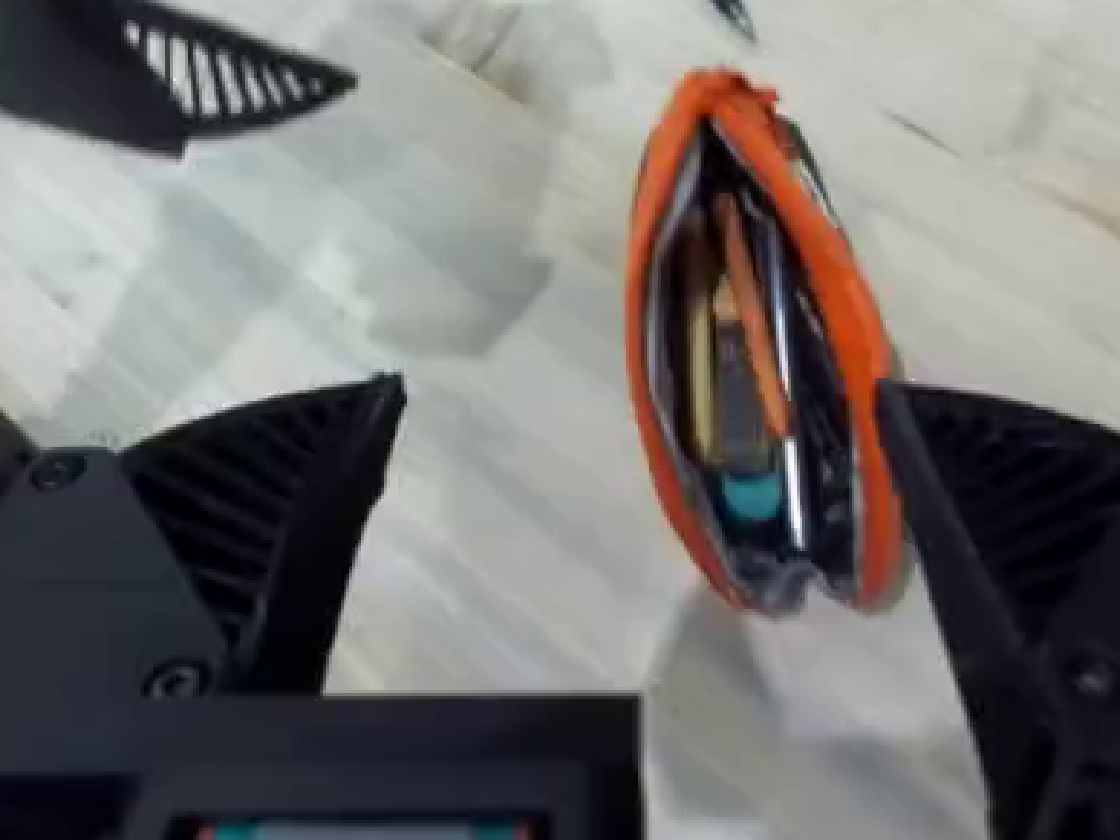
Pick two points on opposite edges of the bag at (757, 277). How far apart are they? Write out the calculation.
Physical span ≈ 20.8 cm
Opposite edges: (748, 85), (774, 613)
Span in the image = sqrt((774 - 748)^2 + (613 - 85)^2) = 529 px
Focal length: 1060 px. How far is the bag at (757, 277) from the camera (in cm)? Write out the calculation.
Distance from the camera = focal length * physical span / span in the image = 1060 * 20.8 / 529 = 41.7 cm
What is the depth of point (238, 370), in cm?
52.8
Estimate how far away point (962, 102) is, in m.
0.489
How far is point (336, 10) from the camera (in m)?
0.583
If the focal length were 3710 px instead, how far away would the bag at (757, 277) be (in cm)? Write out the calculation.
Distance from the camera = focal length * physical span / span in the image = 3710 * 20.8 / 529 = 145.9 cm
